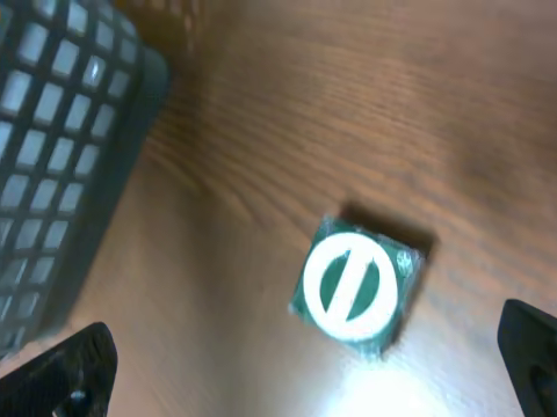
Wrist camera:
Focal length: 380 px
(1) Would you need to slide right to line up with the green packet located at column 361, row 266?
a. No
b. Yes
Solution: b
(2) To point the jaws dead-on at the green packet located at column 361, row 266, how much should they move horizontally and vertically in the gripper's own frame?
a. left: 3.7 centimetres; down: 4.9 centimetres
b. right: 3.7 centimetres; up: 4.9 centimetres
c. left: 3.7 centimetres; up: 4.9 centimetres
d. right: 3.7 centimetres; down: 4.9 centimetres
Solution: d
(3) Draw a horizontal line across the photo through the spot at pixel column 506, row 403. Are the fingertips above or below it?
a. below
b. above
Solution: b
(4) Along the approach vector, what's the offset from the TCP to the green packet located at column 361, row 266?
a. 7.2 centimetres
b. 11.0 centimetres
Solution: b
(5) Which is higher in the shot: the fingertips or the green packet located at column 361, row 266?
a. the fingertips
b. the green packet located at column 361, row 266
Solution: b
